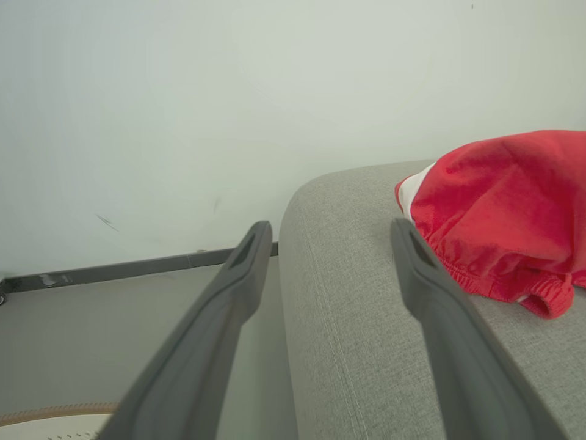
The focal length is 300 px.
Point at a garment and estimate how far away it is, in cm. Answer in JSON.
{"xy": [517, 206], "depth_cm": 19.9}
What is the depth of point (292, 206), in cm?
47.0
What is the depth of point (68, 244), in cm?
76.6
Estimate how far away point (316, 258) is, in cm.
34.5
